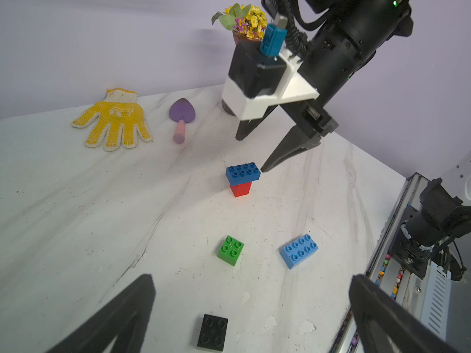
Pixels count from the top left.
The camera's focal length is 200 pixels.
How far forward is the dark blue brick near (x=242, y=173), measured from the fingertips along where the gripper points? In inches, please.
Roughly 11.3 inches
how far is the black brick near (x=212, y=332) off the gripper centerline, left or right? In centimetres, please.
Left: 5.3 centimetres
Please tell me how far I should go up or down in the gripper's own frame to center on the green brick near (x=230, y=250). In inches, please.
Down: 6.5 inches
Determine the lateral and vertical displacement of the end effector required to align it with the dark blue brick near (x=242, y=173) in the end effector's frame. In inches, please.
Left: 1.0 inches, down: 3.6 inches
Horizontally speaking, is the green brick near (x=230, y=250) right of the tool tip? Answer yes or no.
No
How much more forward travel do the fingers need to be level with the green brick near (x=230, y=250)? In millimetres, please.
Roughly 174 millimetres
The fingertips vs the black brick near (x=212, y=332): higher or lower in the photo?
Higher
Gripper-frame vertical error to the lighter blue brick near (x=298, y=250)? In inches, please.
Down: 7.4 inches
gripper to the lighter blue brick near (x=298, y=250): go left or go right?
Right
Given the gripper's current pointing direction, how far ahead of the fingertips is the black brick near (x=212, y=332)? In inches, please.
Roughly 2.9 inches
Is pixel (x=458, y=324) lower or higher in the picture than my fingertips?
Lower
